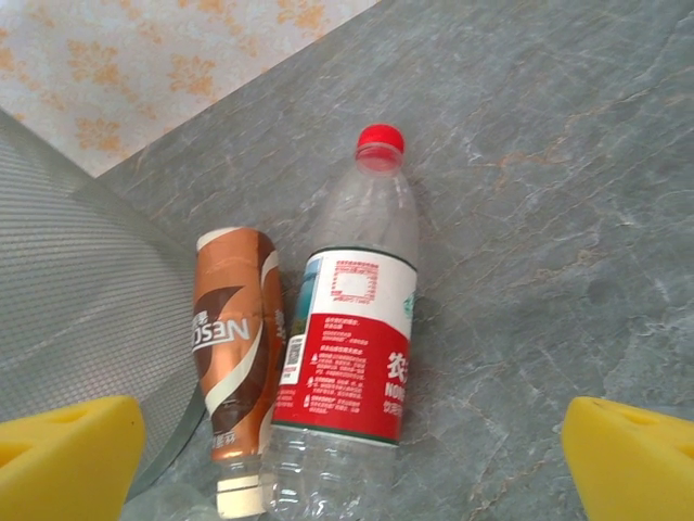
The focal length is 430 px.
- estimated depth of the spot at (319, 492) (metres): 0.180
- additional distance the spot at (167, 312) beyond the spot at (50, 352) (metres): 0.061
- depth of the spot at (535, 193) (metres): 0.256
